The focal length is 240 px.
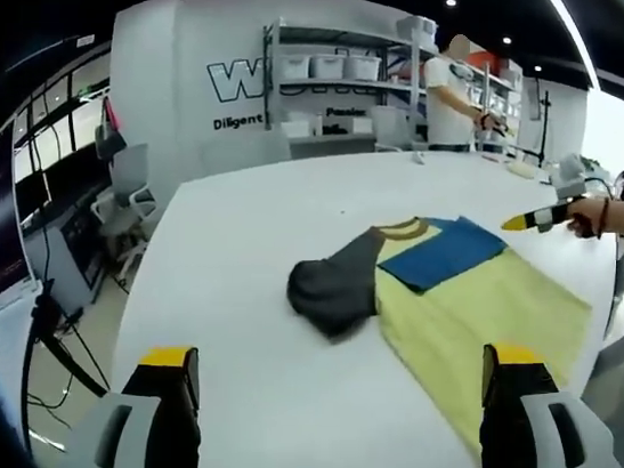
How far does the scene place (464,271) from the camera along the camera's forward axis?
1.121ft

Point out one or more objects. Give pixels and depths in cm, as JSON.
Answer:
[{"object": "white table", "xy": [253, 311], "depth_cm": 31.6}]

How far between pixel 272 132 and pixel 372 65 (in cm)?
151.7

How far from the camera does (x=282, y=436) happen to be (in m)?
0.17

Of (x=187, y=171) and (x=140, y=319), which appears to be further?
(x=187, y=171)

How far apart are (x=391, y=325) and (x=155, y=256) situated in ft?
1.59

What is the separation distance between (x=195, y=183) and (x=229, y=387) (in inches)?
35.36

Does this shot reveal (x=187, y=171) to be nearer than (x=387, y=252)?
No

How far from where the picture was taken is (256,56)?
2032 millimetres

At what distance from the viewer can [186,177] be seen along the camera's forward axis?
2290 mm

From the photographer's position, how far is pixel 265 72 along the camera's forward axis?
7.005ft

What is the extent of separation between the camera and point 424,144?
195.7 centimetres

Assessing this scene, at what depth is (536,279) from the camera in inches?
11.46

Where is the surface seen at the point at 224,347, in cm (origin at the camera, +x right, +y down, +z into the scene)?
(-11.2, 13.8, 26.3)

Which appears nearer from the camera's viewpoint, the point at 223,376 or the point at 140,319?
the point at 223,376

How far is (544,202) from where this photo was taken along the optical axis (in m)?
0.60

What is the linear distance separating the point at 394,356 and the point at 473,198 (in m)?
0.62

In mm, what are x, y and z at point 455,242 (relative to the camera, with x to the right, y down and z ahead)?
(281, 15, 415)
